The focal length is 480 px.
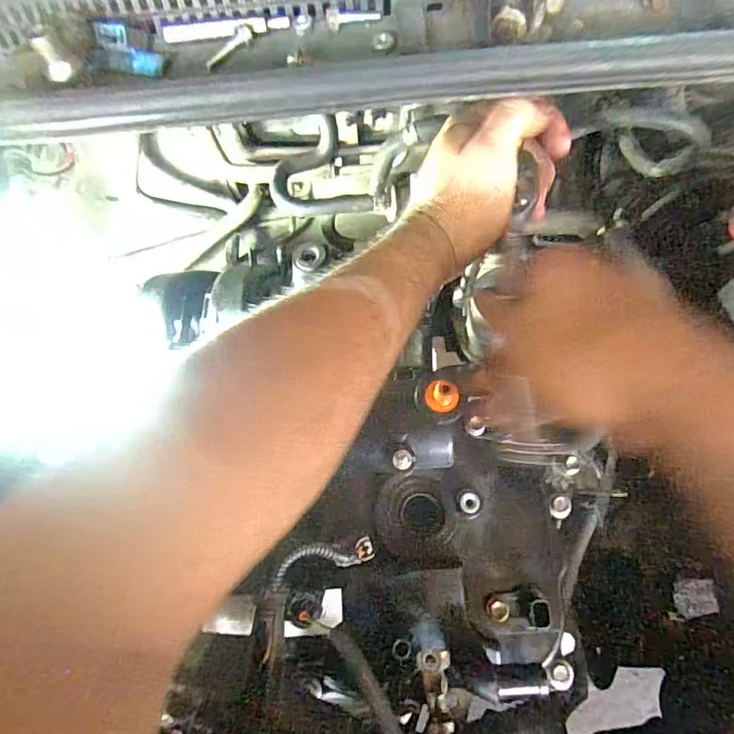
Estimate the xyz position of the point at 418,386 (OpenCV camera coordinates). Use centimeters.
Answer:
(3.3, 1.3, 31.1)

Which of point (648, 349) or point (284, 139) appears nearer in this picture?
point (648, 349)

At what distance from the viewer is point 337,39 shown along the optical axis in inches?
11.33

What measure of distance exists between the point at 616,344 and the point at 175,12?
30.6cm

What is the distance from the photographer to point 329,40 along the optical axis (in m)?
0.288

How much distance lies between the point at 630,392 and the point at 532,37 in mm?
215

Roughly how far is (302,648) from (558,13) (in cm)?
39.0

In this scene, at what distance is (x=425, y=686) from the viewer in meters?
0.259

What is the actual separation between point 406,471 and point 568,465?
112mm

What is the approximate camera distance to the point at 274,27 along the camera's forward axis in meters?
0.283

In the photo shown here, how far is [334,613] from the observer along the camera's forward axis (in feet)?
0.935

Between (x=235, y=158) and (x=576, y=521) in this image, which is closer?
(x=576, y=521)

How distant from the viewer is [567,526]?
0.389m

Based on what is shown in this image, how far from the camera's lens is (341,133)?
529mm

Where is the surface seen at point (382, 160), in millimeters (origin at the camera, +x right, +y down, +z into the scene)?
(14, -178, 418)

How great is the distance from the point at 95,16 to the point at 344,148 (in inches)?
11.19

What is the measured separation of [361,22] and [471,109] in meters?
0.082

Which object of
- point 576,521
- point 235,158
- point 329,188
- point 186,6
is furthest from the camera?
point 329,188

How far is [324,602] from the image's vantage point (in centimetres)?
28.2

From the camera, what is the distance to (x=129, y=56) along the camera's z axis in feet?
0.930

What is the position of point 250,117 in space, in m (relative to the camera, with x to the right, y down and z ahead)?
(-0.076, -0.163, 0.316)

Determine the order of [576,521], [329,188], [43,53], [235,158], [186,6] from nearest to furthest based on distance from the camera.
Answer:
[43,53]
[186,6]
[576,521]
[235,158]
[329,188]

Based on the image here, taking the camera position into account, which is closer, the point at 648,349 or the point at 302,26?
the point at 648,349
